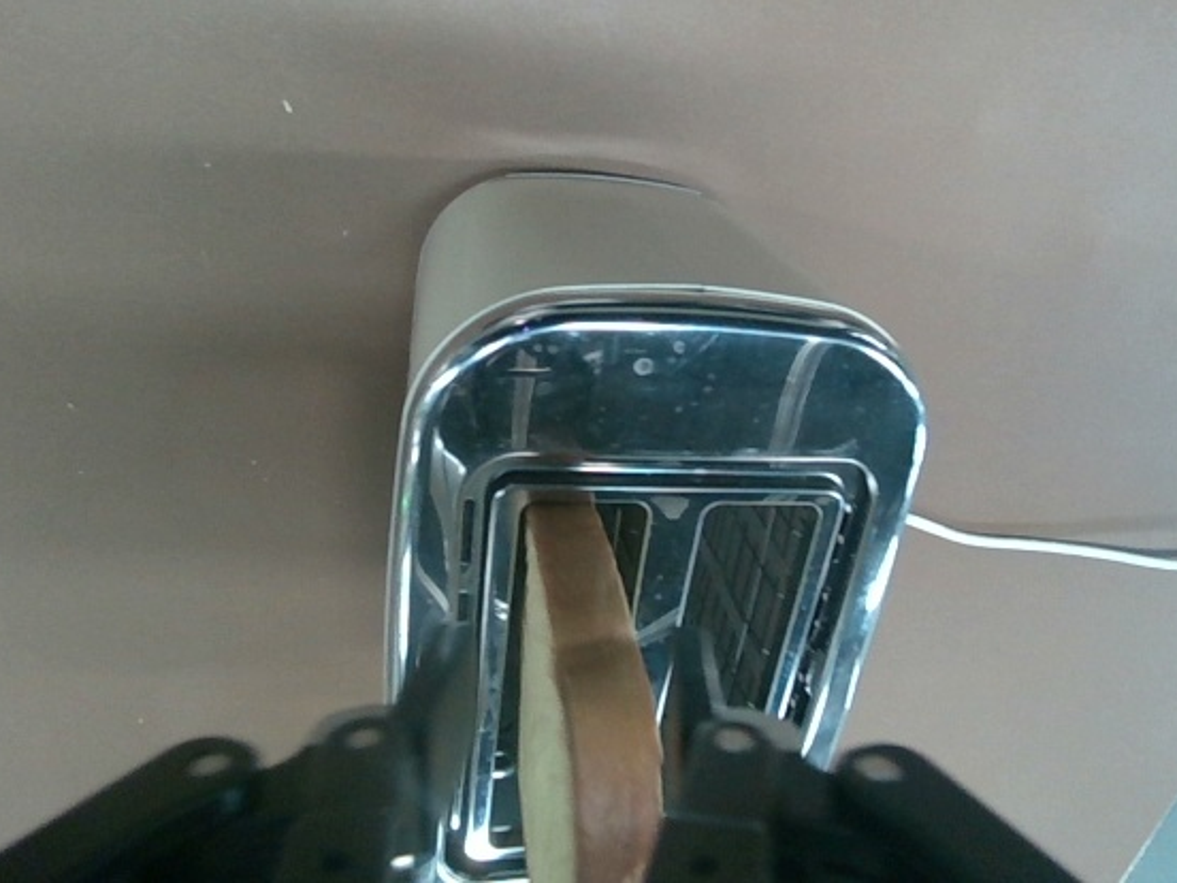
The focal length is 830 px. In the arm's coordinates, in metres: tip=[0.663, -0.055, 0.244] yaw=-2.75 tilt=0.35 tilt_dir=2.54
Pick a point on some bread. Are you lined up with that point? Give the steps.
Bread: pixel (583, 692)
Where the gripper would land: (541, 513)
Offset right in the picture ≈ 0.003 m
Offset up in the picture ≈ -0.014 m
Picture right, in the arm's axes = (cos(yaw), sin(yaw)) = (cos(-2.75), sin(-2.75)) = (-0.924, -0.382)
Picture up, in the arm's axes = (-sin(yaw), cos(yaw)) = (0.382, -0.924)
Move = offset right * picture right + offset up * picture up = 0.003 * (-0.924, -0.382) + (-0.014) * (0.382, -0.924) = (-0.008, 0.012) m
Target = tip + move = (0.663, -0.055) + (-0.008, 0.012) = (0.655, -0.043) m
Distance to move = sqrt((-0.008)^2 + 0.012^2) = 0.014 m
Lined up (within 0.02 m)? 0.014 < 0.02, so yes
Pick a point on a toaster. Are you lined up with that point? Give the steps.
Toaster: pixel (647, 414)
Where the gripper would land: (541, 513)
Offset right in the picture ≈ 0.029 m
Offset up in the picture ≈ 0.024 m
Picture right, in the arm's axes = (cos(yaw), sin(yaw)) = (cos(-2.75), sin(-2.75)) = (-0.924, -0.382)
Picture up, in the arm's axes = (-sin(yaw), cos(yaw)) = (0.382, -0.924)
Move = offset right * picture right + offset up * picture up = 0.029 * (-0.924, -0.382) + 0.024 * (0.382, -0.924) = (-0.018, -0.033) m
Target = tip + move = (0.663, -0.055) + (-0.018, -0.033) = (0.645, -0.088) m
Distance to move = sqrt((-0.018)^2 + (-0.033)^2) = 0.038 m
Lined up (within 0.02 m)? 0.038 >= 0.02, so no
